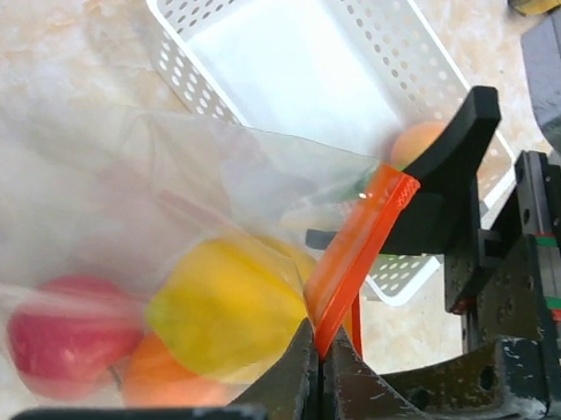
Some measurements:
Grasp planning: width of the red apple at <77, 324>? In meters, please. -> 0.089 m
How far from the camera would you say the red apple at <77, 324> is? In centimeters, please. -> 30.9 cm
